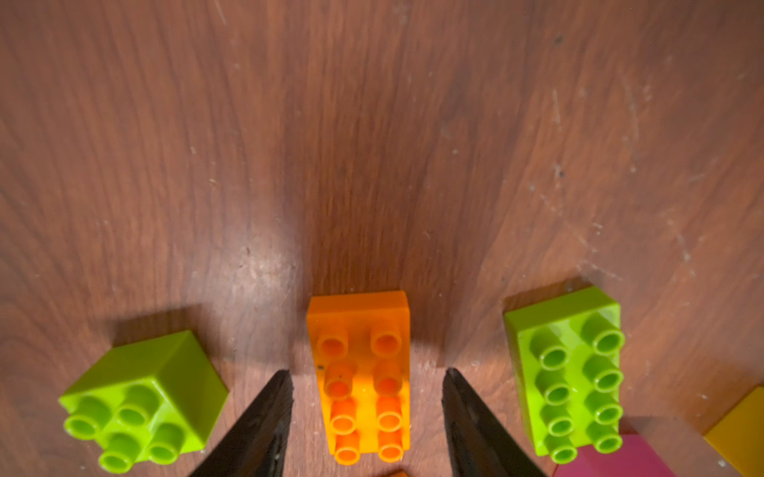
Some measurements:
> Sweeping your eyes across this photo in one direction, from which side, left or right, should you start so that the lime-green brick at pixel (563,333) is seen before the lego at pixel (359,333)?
Right.
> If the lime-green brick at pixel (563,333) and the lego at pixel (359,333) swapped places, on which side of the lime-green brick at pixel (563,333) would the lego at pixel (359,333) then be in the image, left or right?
Right.
